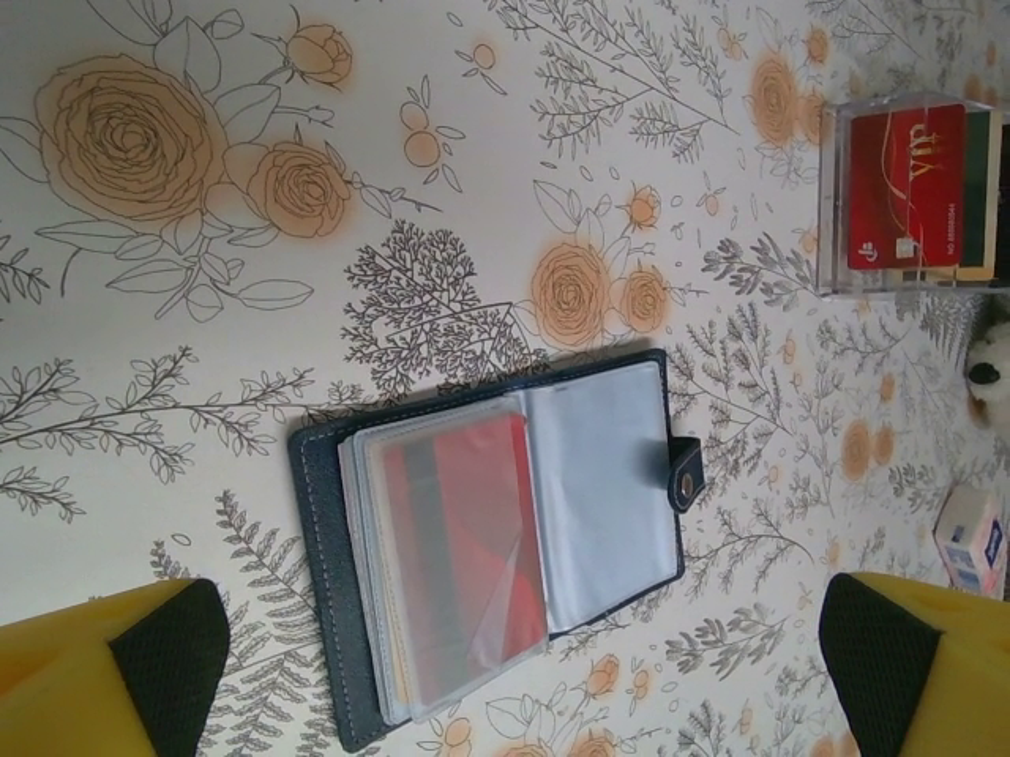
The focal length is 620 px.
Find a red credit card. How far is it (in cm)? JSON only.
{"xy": [906, 169], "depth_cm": 33.4}
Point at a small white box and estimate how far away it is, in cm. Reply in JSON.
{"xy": [969, 536], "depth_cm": 46.1}
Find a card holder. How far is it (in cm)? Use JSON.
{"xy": [313, 448], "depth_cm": 17.6}
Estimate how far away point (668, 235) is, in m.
0.268
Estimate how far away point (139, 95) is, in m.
0.150
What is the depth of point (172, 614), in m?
0.081
